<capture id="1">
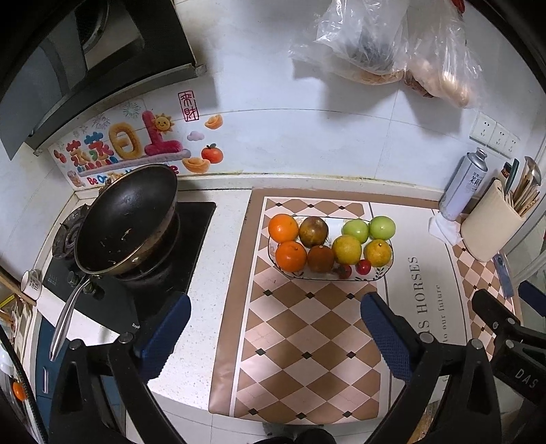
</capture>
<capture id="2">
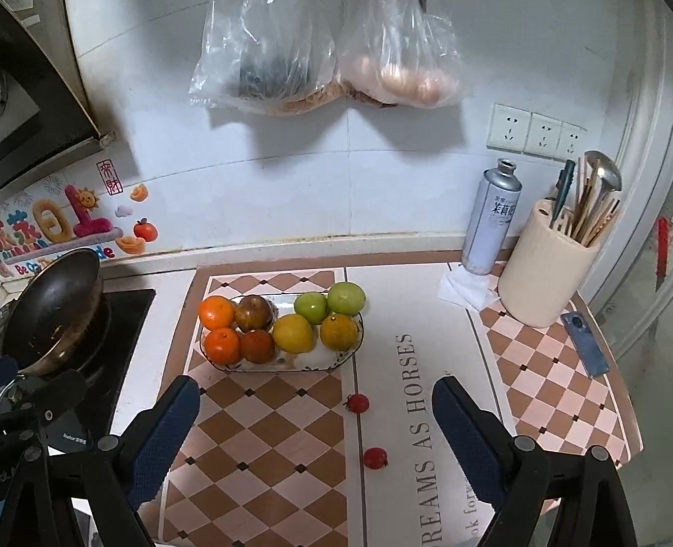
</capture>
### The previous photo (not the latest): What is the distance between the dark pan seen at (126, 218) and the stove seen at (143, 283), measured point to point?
Around 189 millimeters.

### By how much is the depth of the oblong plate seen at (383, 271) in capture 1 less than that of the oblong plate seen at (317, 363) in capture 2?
75 millimeters.

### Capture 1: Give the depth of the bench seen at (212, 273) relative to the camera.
Around 441 millimeters.

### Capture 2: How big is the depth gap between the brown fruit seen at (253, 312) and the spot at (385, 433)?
Around 90 millimeters.

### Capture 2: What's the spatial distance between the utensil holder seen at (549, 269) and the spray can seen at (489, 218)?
Around 151 millimeters.

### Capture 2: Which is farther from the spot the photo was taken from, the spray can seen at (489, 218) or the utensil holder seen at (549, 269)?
The spray can.

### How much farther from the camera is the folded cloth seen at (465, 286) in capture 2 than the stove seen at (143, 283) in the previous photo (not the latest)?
154 millimeters.

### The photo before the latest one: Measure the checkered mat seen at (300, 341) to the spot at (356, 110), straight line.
Around 491 millimeters.

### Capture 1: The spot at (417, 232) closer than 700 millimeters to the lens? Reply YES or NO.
YES.

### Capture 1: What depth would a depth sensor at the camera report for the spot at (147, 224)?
Around 458 millimeters.

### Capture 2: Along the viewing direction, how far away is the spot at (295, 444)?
Around 380 millimeters.

